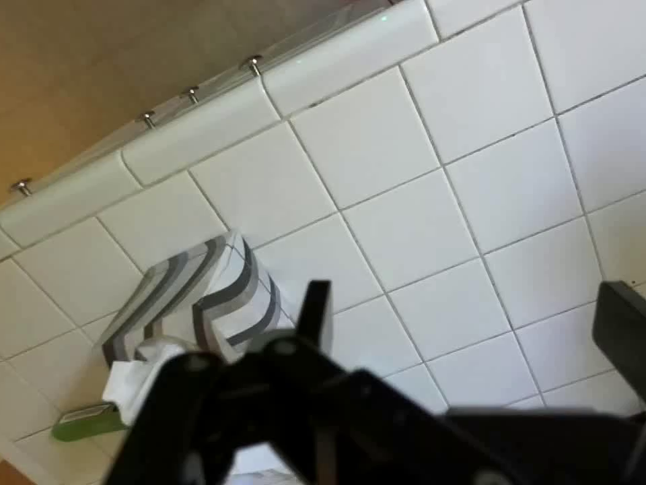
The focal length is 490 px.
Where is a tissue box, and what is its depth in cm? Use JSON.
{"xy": [205, 300], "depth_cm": 40.0}
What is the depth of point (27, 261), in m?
0.521
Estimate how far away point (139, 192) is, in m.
0.484
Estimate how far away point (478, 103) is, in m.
0.447
